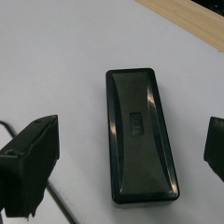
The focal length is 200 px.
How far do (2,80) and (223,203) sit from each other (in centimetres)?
25.8

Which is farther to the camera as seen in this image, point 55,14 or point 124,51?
point 55,14

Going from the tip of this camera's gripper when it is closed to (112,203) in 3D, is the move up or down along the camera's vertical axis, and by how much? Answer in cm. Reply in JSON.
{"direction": "down", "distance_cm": 6.7}

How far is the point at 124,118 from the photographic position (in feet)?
0.581

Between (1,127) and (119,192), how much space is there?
0.137 metres

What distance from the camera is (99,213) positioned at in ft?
0.531

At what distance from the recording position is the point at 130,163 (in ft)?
0.518

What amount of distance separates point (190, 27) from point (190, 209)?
0.269 meters

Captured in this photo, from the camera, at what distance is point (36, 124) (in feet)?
0.281

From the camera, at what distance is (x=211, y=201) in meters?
0.165

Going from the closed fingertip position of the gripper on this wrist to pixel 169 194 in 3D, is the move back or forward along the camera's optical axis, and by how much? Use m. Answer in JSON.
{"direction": "forward", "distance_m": 0.034}

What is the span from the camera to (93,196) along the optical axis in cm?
16.9

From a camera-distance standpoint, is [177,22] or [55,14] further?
[177,22]

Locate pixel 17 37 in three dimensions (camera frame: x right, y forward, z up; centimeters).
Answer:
(-13.1, 27.7, 10.2)

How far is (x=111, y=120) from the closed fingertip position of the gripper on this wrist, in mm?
65

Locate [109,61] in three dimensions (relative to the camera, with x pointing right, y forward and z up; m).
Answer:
(-0.003, 0.248, 0.062)

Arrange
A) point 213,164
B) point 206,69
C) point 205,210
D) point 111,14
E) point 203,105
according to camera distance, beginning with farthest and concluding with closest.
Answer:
1. point 111,14
2. point 206,69
3. point 203,105
4. point 205,210
5. point 213,164

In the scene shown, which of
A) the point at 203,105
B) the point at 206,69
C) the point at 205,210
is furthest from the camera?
the point at 206,69

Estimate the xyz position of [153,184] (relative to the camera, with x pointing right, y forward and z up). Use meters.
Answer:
(0.031, 0.150, -0.054)

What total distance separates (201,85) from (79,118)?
0.139 metres

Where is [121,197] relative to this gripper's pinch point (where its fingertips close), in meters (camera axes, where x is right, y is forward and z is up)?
(-0.001, 0.035, -0.054)

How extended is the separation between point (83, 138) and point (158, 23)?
0.649ft

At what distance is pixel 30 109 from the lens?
0.708 ft

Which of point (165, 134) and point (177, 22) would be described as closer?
point (165, 134)

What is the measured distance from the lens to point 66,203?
16.6cm

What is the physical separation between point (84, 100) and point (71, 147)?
5.4 cm

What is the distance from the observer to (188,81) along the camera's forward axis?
0.230 meters
